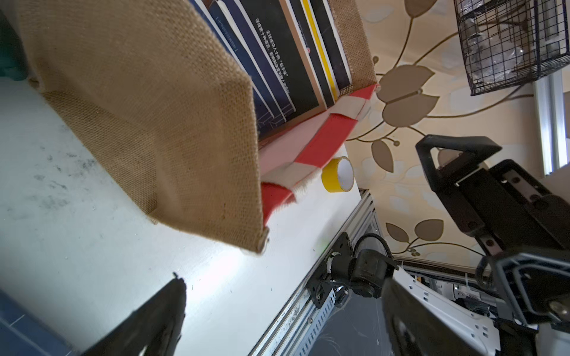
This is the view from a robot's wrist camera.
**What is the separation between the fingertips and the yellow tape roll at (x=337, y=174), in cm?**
Roughly 43 cm.

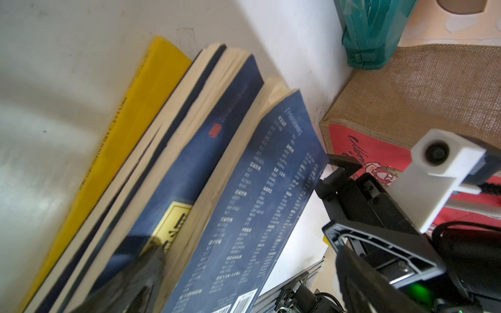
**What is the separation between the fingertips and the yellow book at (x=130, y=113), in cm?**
Roughly 10 cm.

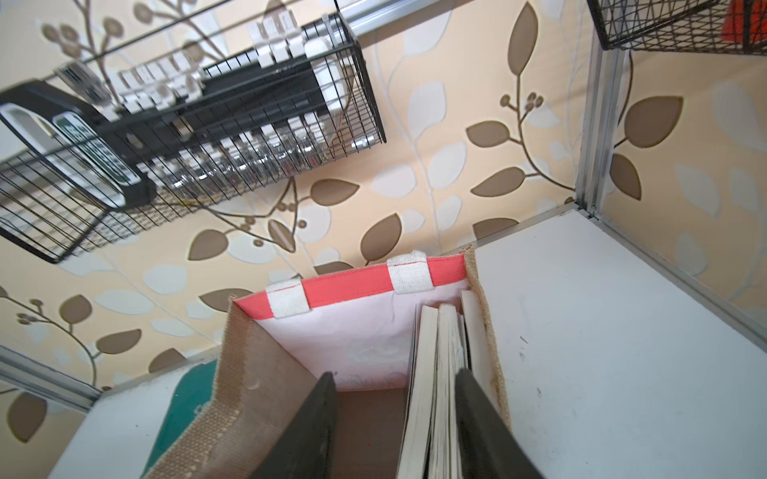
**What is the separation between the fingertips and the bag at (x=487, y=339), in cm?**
Roughly 12 cm.

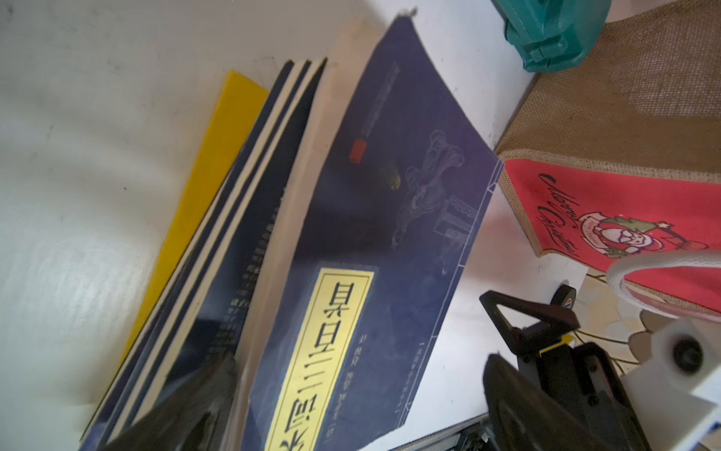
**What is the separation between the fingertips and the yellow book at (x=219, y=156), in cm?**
Roughly 12 cm.

